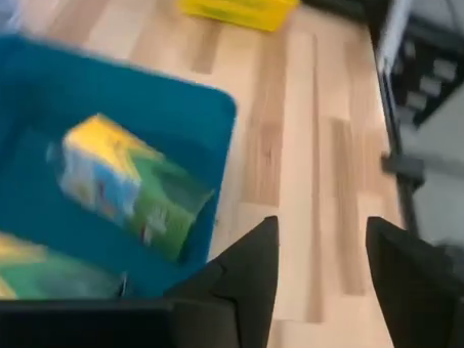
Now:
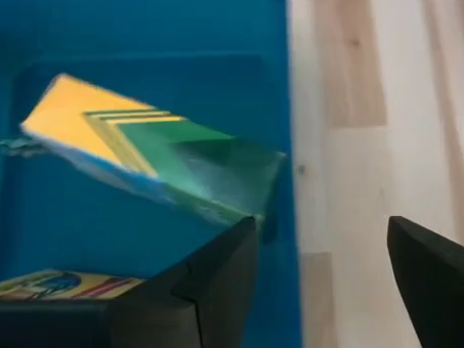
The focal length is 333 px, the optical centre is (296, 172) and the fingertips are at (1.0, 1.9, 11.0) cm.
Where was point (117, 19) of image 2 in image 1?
[119, 99]
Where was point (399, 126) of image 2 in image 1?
[285, 209]
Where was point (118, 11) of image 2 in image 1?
[122, 94]
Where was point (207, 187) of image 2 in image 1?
[169, 196]
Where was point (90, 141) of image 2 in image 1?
[109, 155]
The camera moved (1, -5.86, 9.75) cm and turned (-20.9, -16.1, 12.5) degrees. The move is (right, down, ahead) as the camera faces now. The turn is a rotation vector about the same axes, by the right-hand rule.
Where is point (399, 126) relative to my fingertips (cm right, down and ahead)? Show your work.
In image 1: (285, 209)
Lens distortion: small
Without the rotation = (285, 209) rotated by (20.9, 16.1, -12.5) degrees = (377, 76)
Disparity in y = 76 - 126 = -50 px
Pixels from centre = 76 - 172 = -96 px
Depth = (focal length * move down - pixels from centre * move ahead) / disparity = (333 * (-5.86) - (-96) * 9.75) / (-50) = (-1951.38 - (-936)) / (-50) = -1015.38 / (-50) = 20.3 cm
Right of the camera = (x - centre x) * depth / focal length = (399 - 296) * 20.3 / 333 = 6.3 cm
Down from the camera = (y - centre y) * depth / focal length = (126 - 172) * 20.3 / 333 = -2.8 cm
From the fingertips = (right, down, depth) - fingertips = (6.3, -2.8, 20.3) - (1.0, 1.9, 11.0) = (5.3, -4.7, 9.3) cm
Between the fingers? no
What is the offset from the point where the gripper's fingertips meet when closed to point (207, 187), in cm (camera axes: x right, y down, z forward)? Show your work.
In image 1: (169, 196)
Lens distortion: small
Without the rotation = (169, 196) rotated by (20.9, 16.1, -12.5) degrees = (261, 91)
Disparity in y = 91 - 187 = -96 px
Pixels from centre = 91 - 172 = -81 px
Depth = (focal length * move down - pixels from centre * move ahead) / disparity = (333 * (-5.86) - (-81) * 9.75) / (-96) = (-1951.38 - (-789.75)) / (-96) = -1161.63 / (-96) = 12.1 cm
Right of the camera = (x - centre x) * depth / focal length = (207 - 296) * 12.1 / 333 = -3.2 cm
Down from the camera = (y - centre y) * depth / focal length = (187 - 172) * 12.1 / 333 = 0.5 cm
From the fingertips = (right, down, depth) - fingertips = (-3.2, 0.5, 12.1) - (1.0, 1.9, 11.0) = (-4.2, -1.4, 1.1) cm
Between the fingers? no
